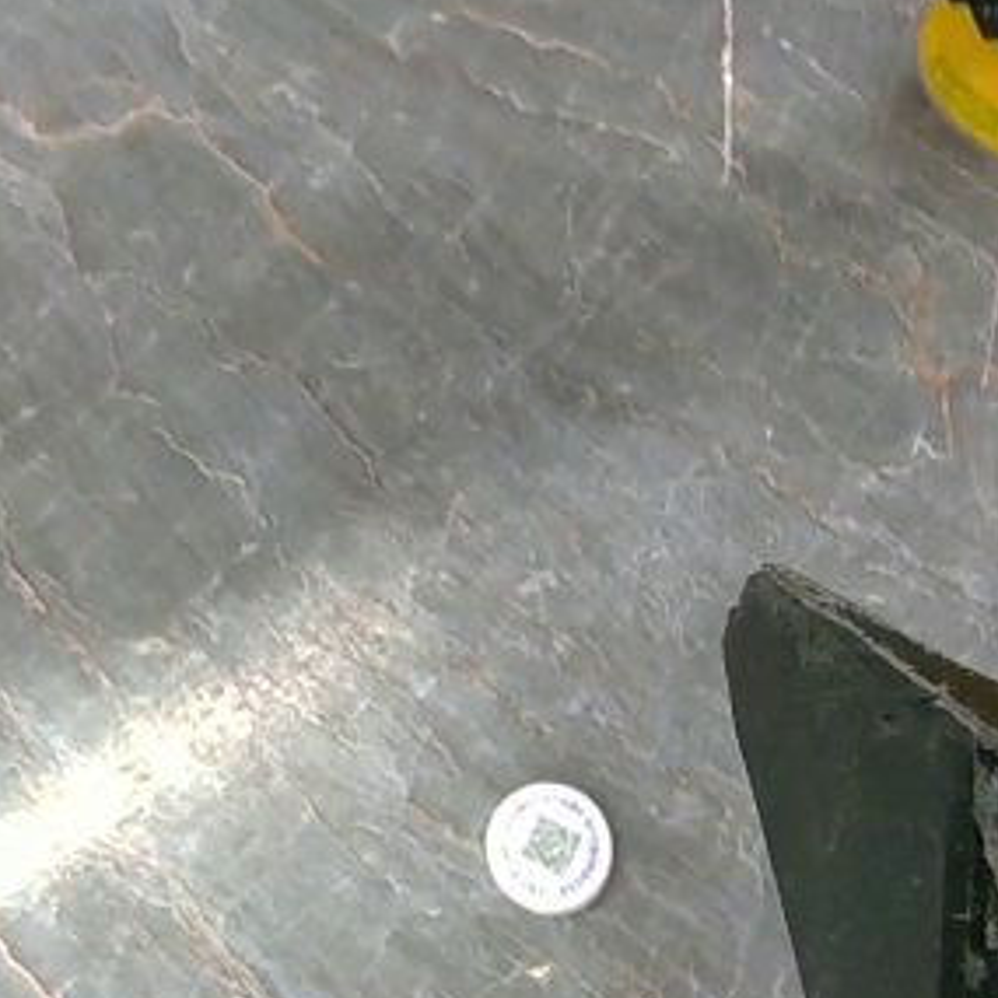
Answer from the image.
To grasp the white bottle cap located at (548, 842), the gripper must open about 1 inch.
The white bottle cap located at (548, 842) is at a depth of 13 inches.
